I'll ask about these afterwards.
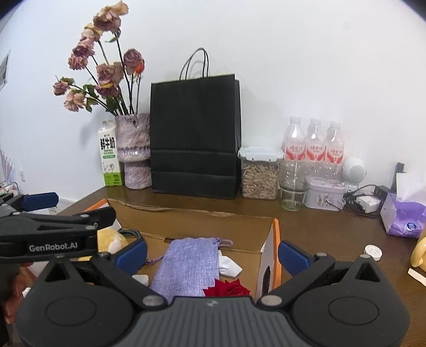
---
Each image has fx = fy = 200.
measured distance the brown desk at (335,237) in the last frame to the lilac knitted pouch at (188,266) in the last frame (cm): 30
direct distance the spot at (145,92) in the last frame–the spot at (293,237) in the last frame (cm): 64
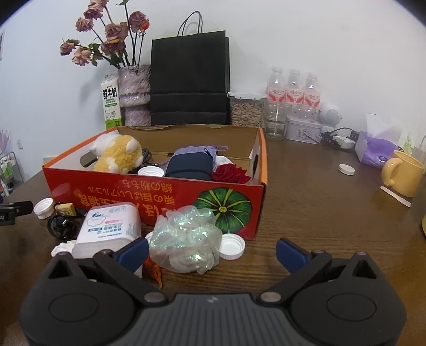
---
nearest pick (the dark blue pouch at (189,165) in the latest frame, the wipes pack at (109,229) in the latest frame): wipes pack
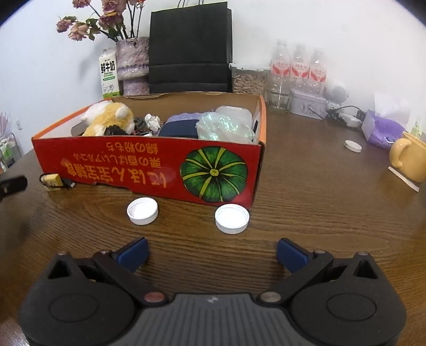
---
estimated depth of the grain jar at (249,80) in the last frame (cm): 49
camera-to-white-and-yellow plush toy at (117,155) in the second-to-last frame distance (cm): 28
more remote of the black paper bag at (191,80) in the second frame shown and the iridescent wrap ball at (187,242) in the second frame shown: black paper bag
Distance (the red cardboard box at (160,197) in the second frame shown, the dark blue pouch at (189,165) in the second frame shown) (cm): 10
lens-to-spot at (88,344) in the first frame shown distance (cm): 3
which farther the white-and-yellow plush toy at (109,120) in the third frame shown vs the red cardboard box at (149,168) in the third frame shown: white-and-yellow plush toy
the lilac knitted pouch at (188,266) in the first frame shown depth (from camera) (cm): 26
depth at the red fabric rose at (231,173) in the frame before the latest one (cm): 28
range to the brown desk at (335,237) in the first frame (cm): 34
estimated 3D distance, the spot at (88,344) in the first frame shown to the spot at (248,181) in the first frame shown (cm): 51
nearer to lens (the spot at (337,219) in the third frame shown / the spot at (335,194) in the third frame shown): spot at (337,219) in the third frame shown
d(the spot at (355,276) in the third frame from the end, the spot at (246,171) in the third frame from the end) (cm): 46
